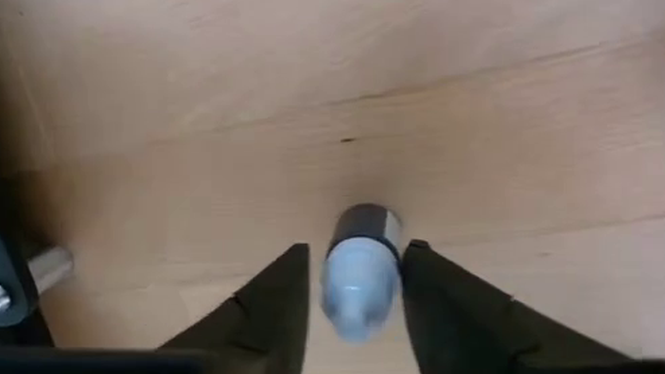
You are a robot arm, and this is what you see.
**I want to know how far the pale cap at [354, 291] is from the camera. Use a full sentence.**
Along the camera's viewing axis, the pale cap at [354, 291] is 9.1 centimeters out.

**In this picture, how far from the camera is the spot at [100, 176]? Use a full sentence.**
The distance from the camera to the spot at [100, 176] is 13.4 centimeters.

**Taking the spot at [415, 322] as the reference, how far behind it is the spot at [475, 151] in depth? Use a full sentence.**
Along the optical axis, the spot at [475, 151] lies beyond the spot at [415, 322] by 2.8 centimeters.

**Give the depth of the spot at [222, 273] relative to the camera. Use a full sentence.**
From the lens, the spot at [222, 273] is about 14.0 centimeters away.

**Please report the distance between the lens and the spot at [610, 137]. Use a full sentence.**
The z-distance from the camera to the spot at [610, 137] is 11.4 centimeters.

